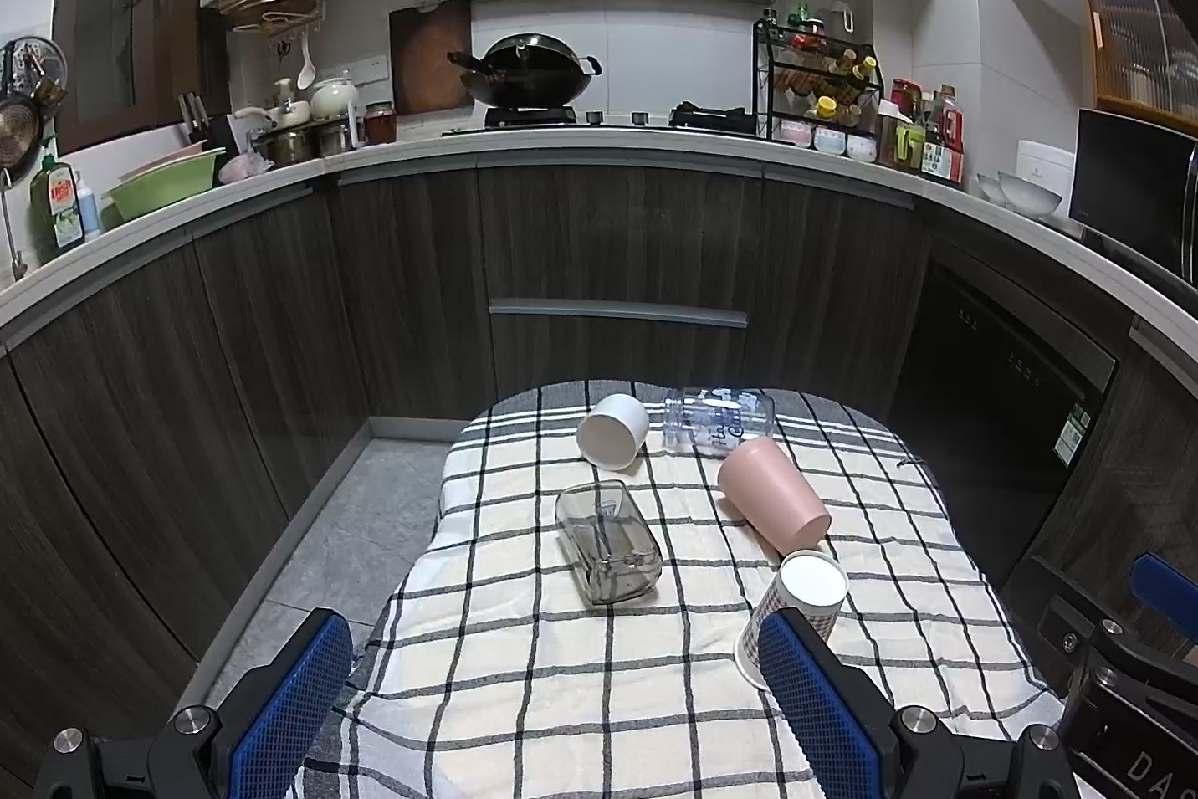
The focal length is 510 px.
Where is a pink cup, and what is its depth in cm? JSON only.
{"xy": [758, 477], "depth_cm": 45.6}
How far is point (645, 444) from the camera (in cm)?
59.6
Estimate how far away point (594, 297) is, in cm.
110.7
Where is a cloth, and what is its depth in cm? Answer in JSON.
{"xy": [535, 779], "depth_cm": 29.5}
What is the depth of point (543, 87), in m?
1.001
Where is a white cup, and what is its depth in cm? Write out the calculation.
Pixel: (613, 432)
Edges: (593, 464), (634, 398)
Span in the image = sqrt((634 - 593)^2 + (464 - 398)^2) = 78 px
Physical span ≈ 8.5 cm
Distance = focal length * physical span / span in the image = 510 * 8.5 / 78 = 55.6 cm
